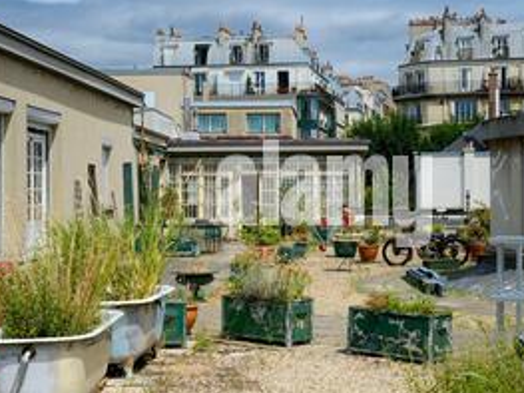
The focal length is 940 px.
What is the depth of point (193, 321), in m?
9.50
